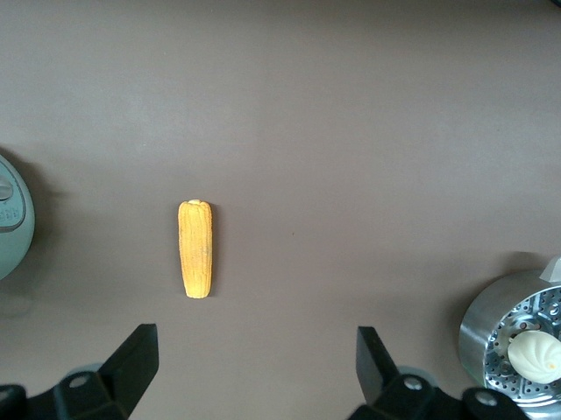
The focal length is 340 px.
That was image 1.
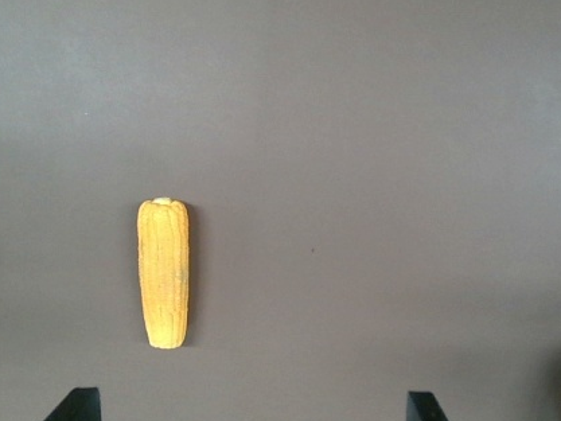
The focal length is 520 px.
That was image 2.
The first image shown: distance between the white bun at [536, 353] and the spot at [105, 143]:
74.9 centimeters
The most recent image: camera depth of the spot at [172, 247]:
52.1 centimeters
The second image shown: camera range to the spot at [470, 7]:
51.9 centimeters
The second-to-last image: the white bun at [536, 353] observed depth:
51.0 centimeters
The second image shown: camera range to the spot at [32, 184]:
56.4 centimeters
